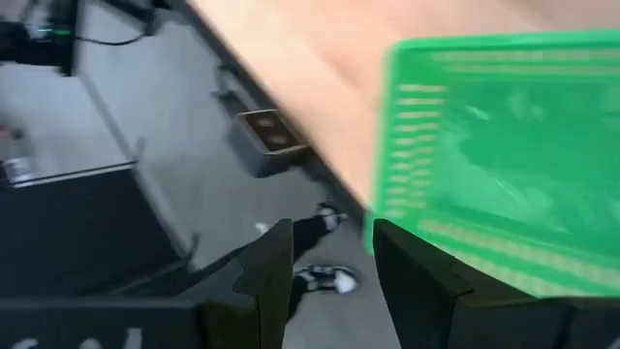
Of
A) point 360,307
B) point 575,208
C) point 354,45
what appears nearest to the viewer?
point 575,208

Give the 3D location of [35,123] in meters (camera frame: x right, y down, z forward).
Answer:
(-3.090, -0.606, 3.553)

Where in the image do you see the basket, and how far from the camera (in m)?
[494, 154], 0.179 m

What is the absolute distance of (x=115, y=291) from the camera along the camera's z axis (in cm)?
170.2

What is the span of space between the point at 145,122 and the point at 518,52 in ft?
6.11

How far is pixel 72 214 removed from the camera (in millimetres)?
1818

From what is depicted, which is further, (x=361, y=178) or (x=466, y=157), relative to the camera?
(x=361, y=178)

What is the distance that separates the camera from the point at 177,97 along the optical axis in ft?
5.03

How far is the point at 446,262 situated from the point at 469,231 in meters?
0.13

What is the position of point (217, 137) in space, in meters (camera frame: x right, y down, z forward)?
(-0.398, -0.177, 1.413)

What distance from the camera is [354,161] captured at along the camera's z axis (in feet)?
0.78

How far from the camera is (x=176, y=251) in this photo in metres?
2.01

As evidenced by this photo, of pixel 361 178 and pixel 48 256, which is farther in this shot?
pixel 48 256

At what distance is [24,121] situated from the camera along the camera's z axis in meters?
3.79

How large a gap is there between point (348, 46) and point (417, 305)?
0.19m

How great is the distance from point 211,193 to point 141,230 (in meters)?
0.82

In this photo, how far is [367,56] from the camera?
214 mm

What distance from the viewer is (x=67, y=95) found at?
275.9 centimetres
